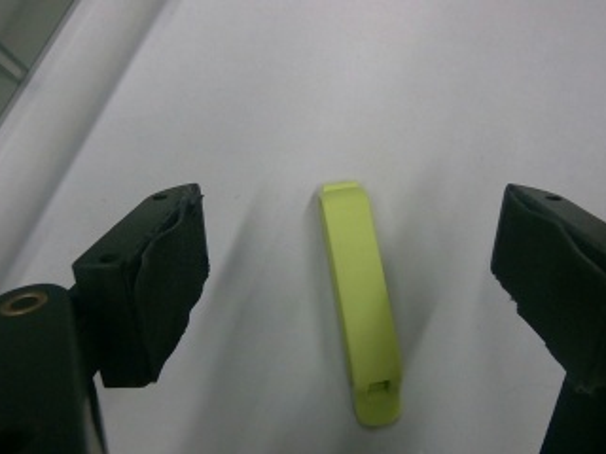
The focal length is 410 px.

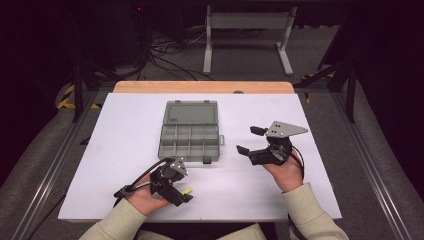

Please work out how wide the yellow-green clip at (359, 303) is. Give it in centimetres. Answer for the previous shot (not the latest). 1.3 centimetres.
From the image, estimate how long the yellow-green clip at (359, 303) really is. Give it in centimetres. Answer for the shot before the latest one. 6.8 centimetres.
